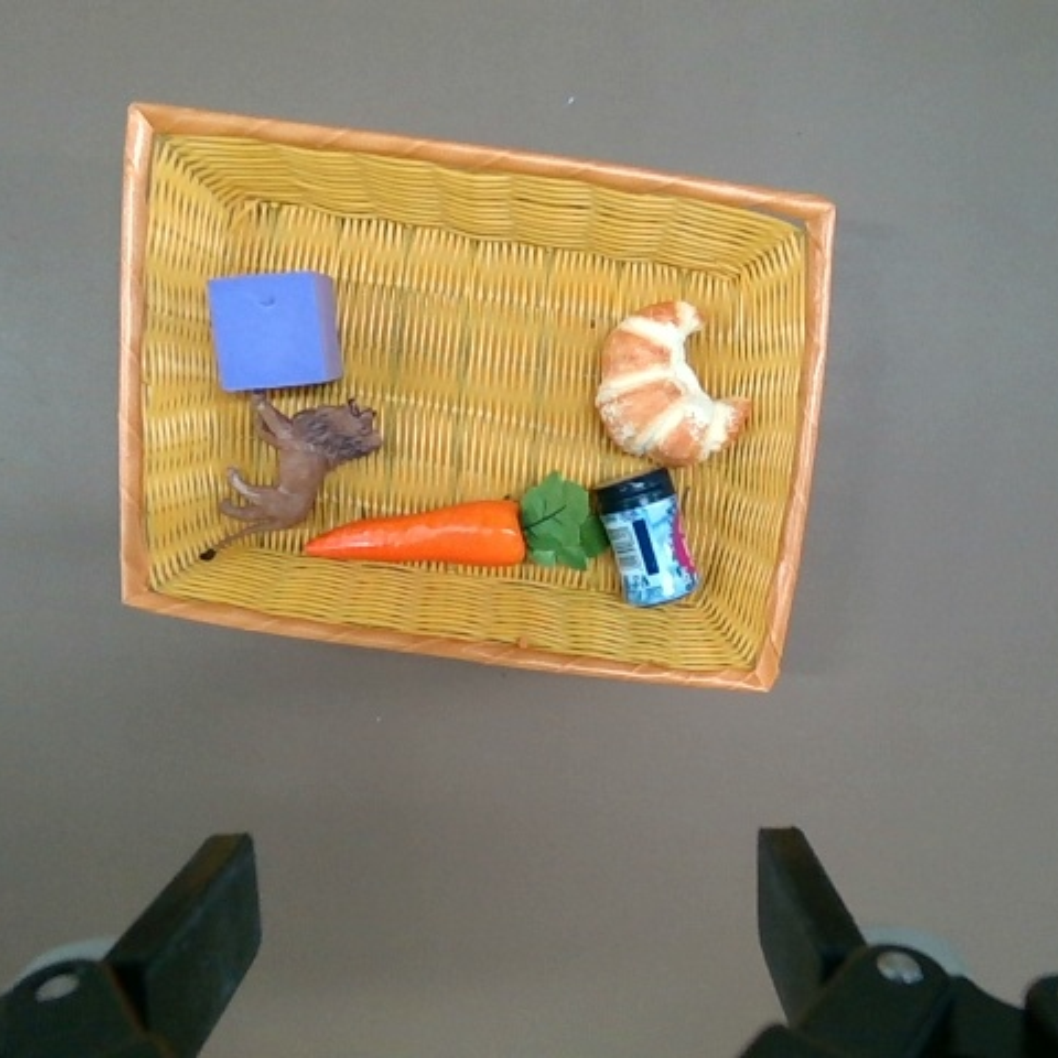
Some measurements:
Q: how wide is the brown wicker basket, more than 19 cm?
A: Yes.
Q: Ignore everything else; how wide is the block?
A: Roughly 6.6 cm.
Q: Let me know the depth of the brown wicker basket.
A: Roughly 52.9 cm.
